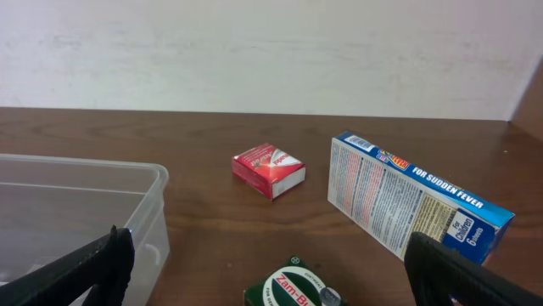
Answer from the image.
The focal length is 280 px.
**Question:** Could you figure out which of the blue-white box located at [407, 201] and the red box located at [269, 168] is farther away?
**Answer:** the red box

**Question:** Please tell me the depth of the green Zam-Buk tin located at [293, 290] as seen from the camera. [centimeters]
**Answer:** 23.3 cm

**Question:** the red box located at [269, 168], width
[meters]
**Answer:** 0.085 m

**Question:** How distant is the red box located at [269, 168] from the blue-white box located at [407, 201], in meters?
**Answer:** 0.175 m

